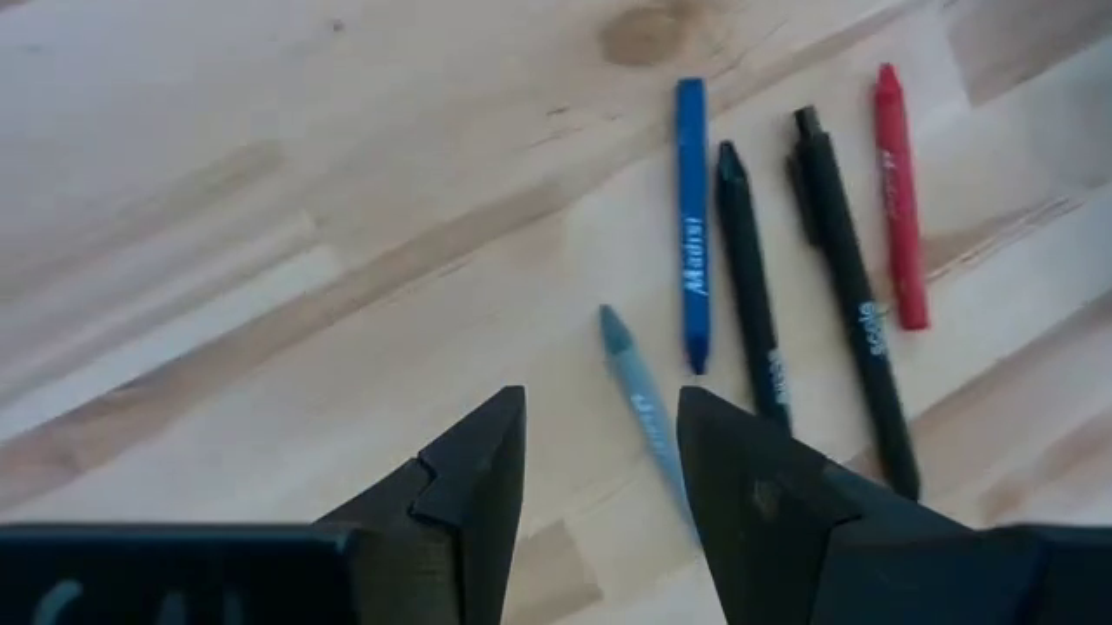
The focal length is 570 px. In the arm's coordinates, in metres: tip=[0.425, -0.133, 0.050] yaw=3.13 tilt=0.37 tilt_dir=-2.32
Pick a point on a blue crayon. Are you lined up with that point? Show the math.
Blue crayon: pixel (692, 221)
Where the gripper would land: (542, 366)
Error right in the image: about 0.045 m
Error up in the image: about 0.044 m
Image right, in the arm's axes = (cos(yaw), sin(yaw)) = (cos(3.13), sin(3.13)) = (-1.000, 0.012)
Image up, in the arm's axes = (-sin(yaw), cos(yaw)) = (-0.012, -1.000)
Move = error right * image right + error up * image up = 0.045 * (-1.000, 0.012) + 0.044 * (-0.012, -1.000) = (-0.046, -0.043) m
Target = tip + move = (0.425, -0.133) + (-0.046, -0.043) = (0.379, -0.176) m
Length of the move = sqrt((-0.046)^2 + (-0.043)^2) = 0.063 m
Lined up (within 0.02 m)? 0.063 >= 0.02, so no
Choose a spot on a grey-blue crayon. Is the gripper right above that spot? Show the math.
Grey-blue crayon: pixel (640, 398)
Where the gripper would land: (542, 366)
Error right in the image: about 0.031 m
Error up in the image: about -0.012 m
Image right, in the arm's axes = (cos(yaw), sin(yaw)) = (cos(3.13), sin(3.13)) = (-1.000, 0.012)
Image up, in the arm's axes = (-sin(yaw), cos(yaw)) = (-0.012, -1.000)
Move = error right * image right + error up * image up = 0.031 * (-1.000, 0.012) + (-0.012) * (-0.012, -1.000) = (-0.031, 0.012) m
Target = tip + move = (0.425, -0.133) + (-0.031, 0.012) = (0.394, -0.121) m
Length of the move = sqrt((-0.031)^2 + 0.012^2) = 0.033 m
Lined up (within 0.02 m)? 0.033 >= 0.02, so no
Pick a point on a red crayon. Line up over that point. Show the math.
Red crayon: pixel (899, 197)
Where the gripper would land: (542, 366)
Error right in the image: about 0.122 m
Error up in the image: about 0.053 m
Image right, in the arm's axes = (cos(yaw), sin(yaw)) = (cos(3.13), sin(3.13)) = (-1.000, 0.012)
Image up, in the arm's axes = (-sin(yaw), cos(yaw)) = (-0.012, -1.000)
Move = error right * image right + error up * image up = 0.122 * (-1.000, 0.012) + 0.053 * (-0.012, -1.000) = (-0.123, -0.052) m
Target = tip + move = (0.425, -0.133) + (-0.123, -0.052) = (0.302, -0.185) m
Length of the move = sqrt((-0.123)^2 + (-0.052)^2) = 0.134 m
Lined up before moving (within 0.02 m)? 0.134 >= 0.02, so no
